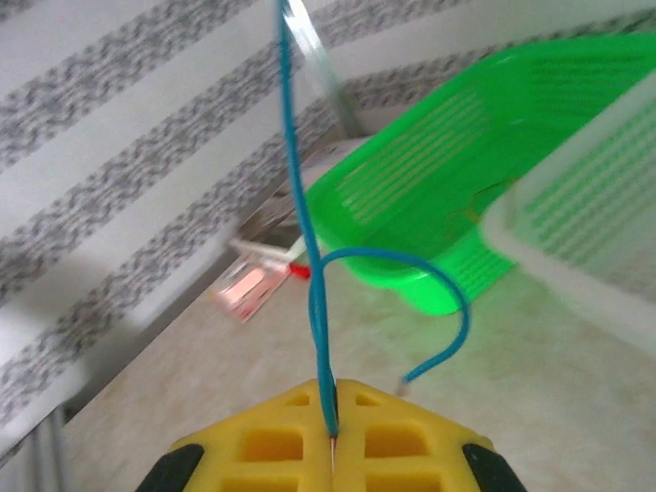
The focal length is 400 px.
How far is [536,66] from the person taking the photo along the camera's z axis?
500mm

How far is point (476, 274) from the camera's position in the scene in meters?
0.356

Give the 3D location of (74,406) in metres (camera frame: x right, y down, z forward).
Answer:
(-0.407, 0.250, 0.640)

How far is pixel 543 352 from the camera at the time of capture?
12.42 inches

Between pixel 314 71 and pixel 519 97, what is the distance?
399 millimetres

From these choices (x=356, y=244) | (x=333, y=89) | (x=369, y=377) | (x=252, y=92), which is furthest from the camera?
(x=333, y=89)

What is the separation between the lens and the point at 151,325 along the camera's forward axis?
691 mm

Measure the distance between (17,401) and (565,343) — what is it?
0.719 m

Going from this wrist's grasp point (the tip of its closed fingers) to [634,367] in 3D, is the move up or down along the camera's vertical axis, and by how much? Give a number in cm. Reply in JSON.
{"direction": "down", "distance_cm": 4.6}

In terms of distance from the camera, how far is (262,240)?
1.990 feet

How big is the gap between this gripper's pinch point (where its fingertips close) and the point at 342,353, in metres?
0.334

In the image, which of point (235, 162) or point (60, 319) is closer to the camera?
point (60, 319)

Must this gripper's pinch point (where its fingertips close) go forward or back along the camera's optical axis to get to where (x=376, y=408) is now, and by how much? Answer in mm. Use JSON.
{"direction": "back", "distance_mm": 17}

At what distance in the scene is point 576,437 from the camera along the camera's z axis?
263mm

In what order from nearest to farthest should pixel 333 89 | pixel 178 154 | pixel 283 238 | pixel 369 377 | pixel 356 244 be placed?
pixel 369 377, pixel 356 244, pixel 283 238, pixel 178 154, pixel 333 89

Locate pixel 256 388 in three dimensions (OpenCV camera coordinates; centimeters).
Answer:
(-7.8, 15.2, 44.2)

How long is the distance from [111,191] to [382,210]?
41.6cm

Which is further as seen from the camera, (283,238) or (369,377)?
(283,238)

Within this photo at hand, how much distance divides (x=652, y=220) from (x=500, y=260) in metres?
0.126

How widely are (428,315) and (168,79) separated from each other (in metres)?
0.543

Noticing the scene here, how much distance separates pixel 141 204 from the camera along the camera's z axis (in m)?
0.648

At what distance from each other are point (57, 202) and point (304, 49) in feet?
1.629

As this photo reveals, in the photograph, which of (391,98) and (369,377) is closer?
(369,377)

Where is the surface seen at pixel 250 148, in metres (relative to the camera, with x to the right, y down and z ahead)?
(-0.143, -0.189, 0.744)

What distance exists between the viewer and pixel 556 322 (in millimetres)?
328

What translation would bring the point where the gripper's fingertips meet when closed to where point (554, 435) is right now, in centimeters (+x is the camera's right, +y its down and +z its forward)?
(15.3, 9.0, 17.8)

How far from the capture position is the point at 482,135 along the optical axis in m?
0.560
